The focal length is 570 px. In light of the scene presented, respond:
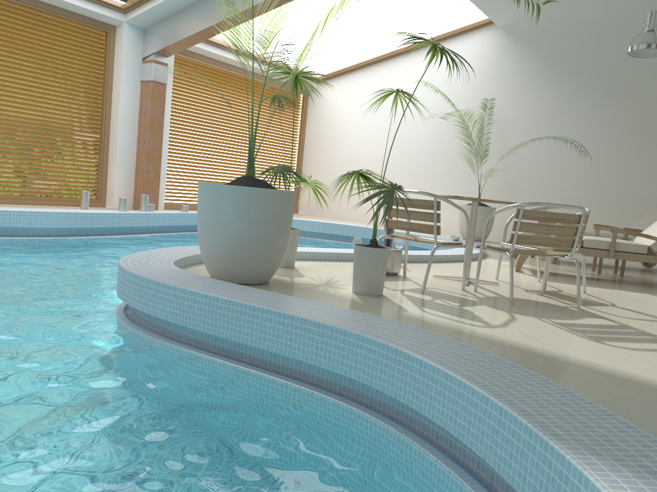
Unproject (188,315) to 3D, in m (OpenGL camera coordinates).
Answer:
(-0.75, -0.37, -3.04)

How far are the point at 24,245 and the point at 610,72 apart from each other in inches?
380

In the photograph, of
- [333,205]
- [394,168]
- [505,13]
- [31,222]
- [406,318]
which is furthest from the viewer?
[333,205]

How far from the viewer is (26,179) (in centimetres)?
874

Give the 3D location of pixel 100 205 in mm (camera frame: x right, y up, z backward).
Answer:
(-3829, 673, -9551)

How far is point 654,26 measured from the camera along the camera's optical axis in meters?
7.55

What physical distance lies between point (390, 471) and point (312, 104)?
1251 cm

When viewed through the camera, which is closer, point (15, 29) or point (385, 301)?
point (385, 301)

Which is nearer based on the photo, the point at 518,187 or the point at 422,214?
the point at 422,214

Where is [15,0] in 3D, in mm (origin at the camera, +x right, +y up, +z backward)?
(-4422, 3462, -8027)

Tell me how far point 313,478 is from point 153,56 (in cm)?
901

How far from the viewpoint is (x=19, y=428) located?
199 cm

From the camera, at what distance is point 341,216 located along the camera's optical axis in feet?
43.7

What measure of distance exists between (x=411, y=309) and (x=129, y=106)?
7.65 meters

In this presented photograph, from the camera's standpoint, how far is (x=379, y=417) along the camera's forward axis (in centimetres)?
238

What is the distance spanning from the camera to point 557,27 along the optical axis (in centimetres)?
1052

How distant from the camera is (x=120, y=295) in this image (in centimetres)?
353

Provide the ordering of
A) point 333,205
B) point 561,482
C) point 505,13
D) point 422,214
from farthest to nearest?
1. point 333,205
2. point 505,13
3. point 422,214
4. point 561,482

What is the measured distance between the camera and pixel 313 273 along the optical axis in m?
4.57

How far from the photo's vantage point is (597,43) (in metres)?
10.2

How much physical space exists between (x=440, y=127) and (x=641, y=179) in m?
3.92

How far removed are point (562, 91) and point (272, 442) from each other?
33.5 feet
